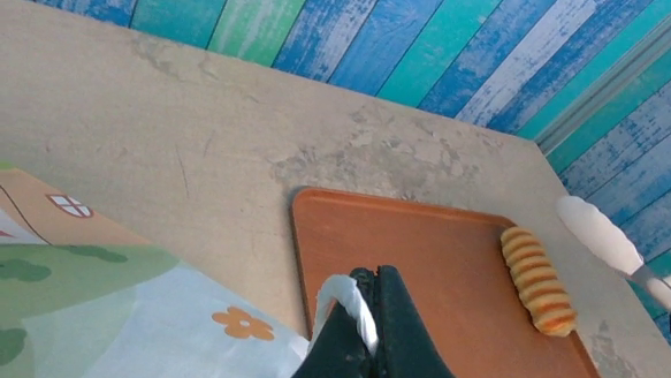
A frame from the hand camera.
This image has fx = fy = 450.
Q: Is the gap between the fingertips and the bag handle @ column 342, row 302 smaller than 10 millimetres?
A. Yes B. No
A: B
